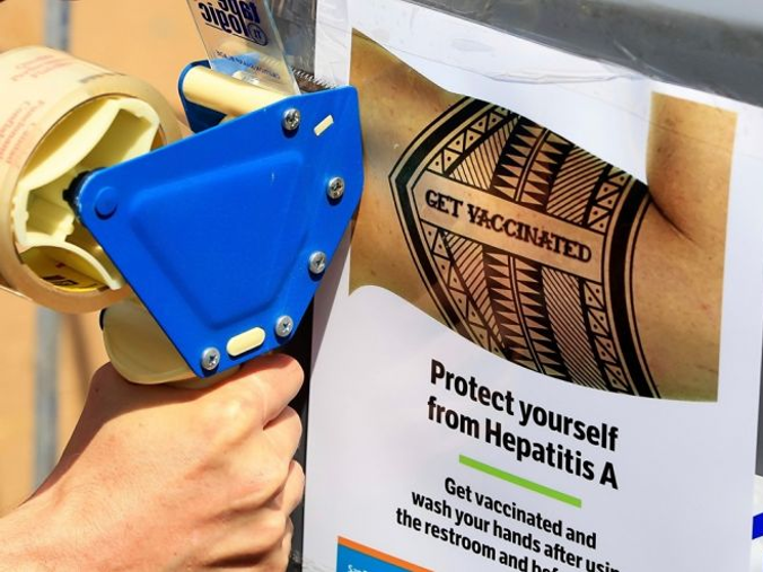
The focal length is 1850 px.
| line length the blue plastic object at (230, 220) to the photograph of tattooed arm at (547, 235) | 14.1 cm. |
| deeper object, pixel (682, 89) vs pixel (322, 318) | Pixel (322, 318). |
| Distance (pixel (239, 150), pixel (322, 318)) | 13.0 cm. |
| depth at the photograph of tattooed arm | 81.3 cm. |
